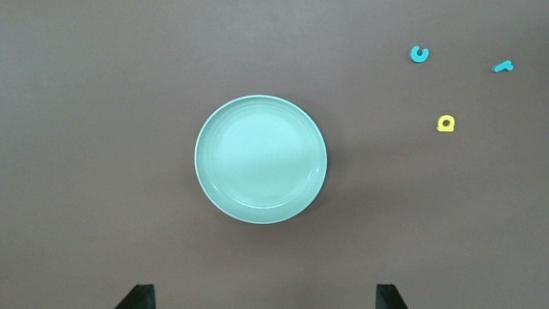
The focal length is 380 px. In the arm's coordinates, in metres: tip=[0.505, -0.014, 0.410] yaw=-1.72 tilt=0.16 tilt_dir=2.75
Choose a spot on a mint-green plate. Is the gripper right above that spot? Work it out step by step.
Mint-green plate: at (260, 149)
Spot straight below the gripper: (294, 126)
Error right in the picture: about -0.051 m
Error up in the picture: about -0.035 m
Picture right, in the arm's axes = (cos(yaw), sin(yaw)) = (cos(-1.72), sin(-1.72)) = (-0.149, -0.989)
Picture up, in the arm's axes = (-sin(yaw), cos(yaw)) = (0.989, -0.149)
Move = error right * picture right + error up * picture up = -0.051 * (-0.149, -0.989) + (-0.035) * (0.989, -0.149) = (-0.027, 0.056) m
New position = tip + move = (0.505, -0.014) + (-0.027, 0.056) = (0.478, 0.042) m
Distance to move = sqrt((-0.027)^2 + 0.056^2) = 0.062 m
Lined up (within 0.02 m)? 0.062 >= 0.02, so no
